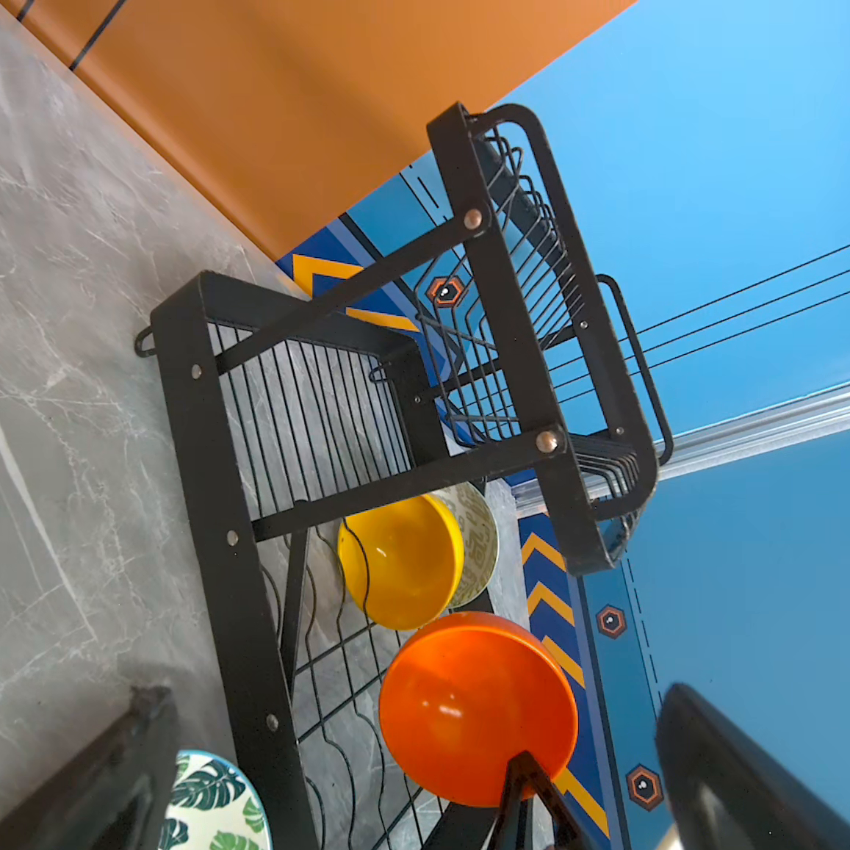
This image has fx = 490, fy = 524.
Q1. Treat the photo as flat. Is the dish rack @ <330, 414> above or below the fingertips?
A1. Above

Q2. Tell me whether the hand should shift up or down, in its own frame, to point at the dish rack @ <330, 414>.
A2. down

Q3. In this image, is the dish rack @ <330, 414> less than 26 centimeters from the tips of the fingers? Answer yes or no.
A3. No

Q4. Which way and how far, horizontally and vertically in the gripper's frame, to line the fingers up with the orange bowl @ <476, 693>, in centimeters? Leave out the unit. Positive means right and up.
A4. (+3.1, -17.7)

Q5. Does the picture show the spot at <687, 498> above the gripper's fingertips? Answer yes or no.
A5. Yes

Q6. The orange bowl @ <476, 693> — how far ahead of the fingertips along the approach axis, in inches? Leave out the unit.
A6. 5.4

